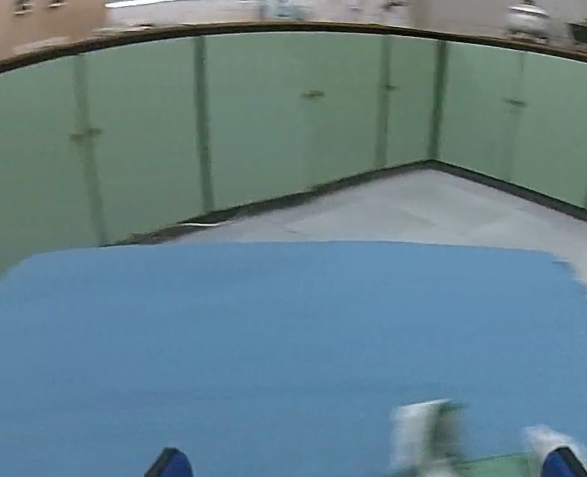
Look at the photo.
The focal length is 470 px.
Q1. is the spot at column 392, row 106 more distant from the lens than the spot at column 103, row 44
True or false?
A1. true

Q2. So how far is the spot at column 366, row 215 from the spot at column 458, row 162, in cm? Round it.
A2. about 87 cm

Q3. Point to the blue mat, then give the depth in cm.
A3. column 227, row 380, 28 cm

